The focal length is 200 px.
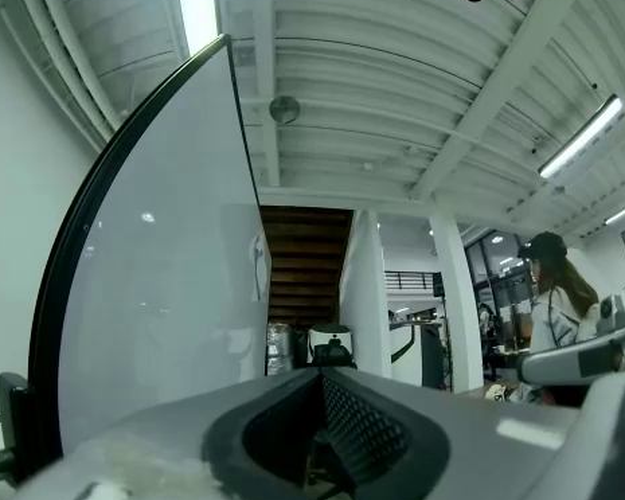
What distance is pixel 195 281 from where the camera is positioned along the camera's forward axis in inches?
11.98

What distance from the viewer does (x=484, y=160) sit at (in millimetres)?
1775

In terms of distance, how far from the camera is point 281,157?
6.414 feet

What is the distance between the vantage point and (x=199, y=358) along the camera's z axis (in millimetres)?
302

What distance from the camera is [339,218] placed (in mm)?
2577

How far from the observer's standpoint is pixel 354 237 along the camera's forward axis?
9.153 ft

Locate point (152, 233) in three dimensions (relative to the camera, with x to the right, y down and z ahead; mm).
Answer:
(-179, -21, 193)

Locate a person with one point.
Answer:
(554,312)

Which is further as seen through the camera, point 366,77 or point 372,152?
point 372,152

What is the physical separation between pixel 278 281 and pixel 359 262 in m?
1.232

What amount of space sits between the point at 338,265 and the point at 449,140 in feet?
6.894

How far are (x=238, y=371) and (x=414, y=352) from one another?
204.5cm

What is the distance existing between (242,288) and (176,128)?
19.94 inches

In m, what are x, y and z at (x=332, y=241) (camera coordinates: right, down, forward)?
(0.286, -0.125, 2.869)

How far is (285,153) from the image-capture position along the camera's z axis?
6.275 ft

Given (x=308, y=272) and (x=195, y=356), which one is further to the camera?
(x=308, y=272)

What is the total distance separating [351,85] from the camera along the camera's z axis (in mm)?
1314

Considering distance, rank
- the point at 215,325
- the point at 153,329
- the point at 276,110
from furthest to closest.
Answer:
the point at 276,110
the point at 215,325
the point at 153,329
